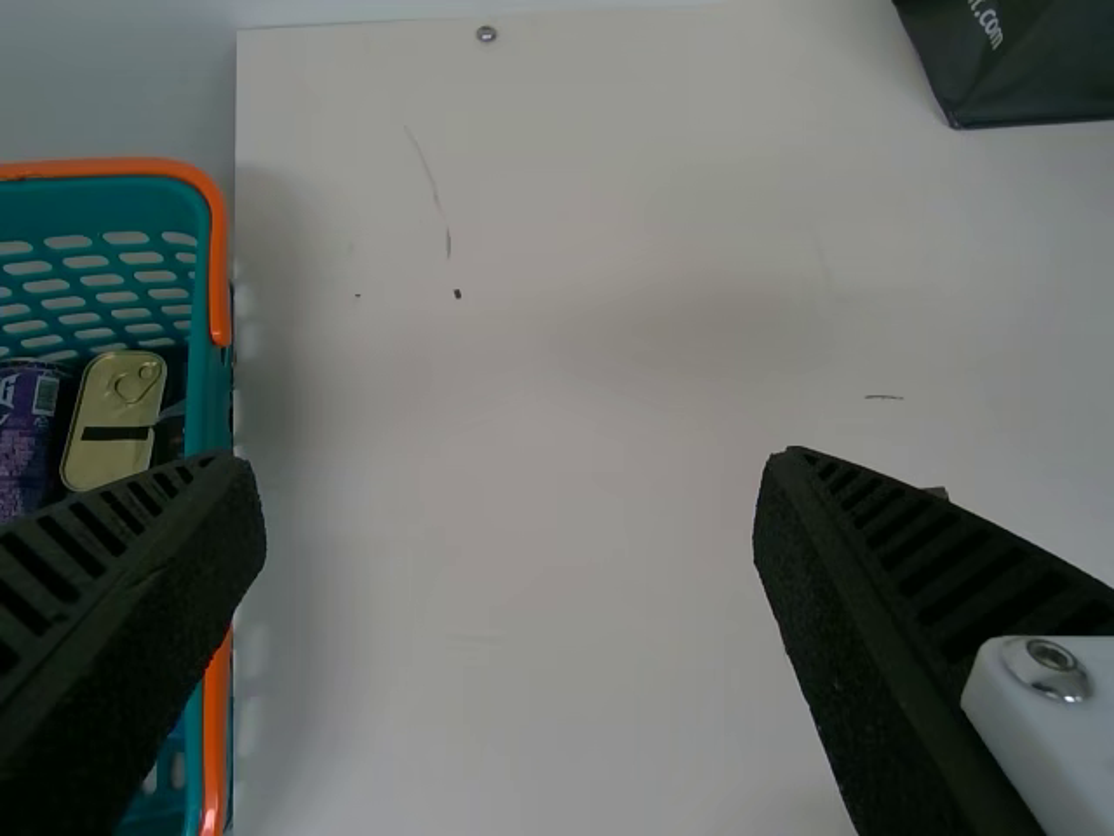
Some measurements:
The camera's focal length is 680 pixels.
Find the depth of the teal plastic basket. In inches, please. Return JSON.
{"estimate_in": 16.6}
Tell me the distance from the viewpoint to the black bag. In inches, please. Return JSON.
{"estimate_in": 17.6}
